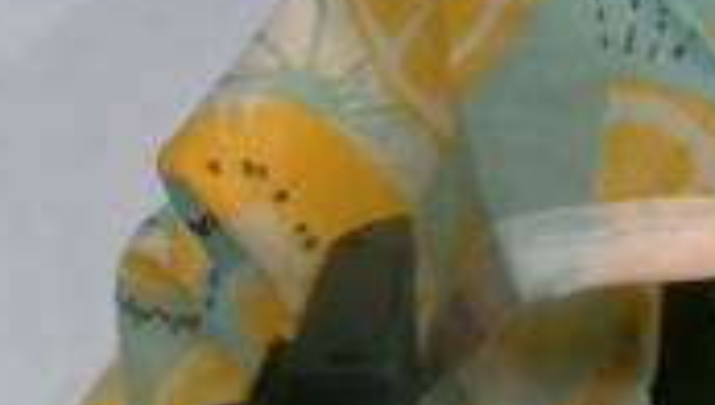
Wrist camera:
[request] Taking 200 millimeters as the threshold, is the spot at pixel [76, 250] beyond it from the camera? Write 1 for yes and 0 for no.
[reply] 1
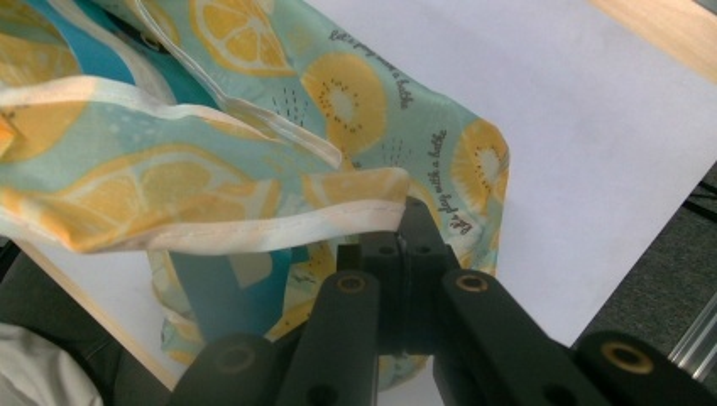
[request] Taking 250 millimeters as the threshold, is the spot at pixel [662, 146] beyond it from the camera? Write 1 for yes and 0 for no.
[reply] 1
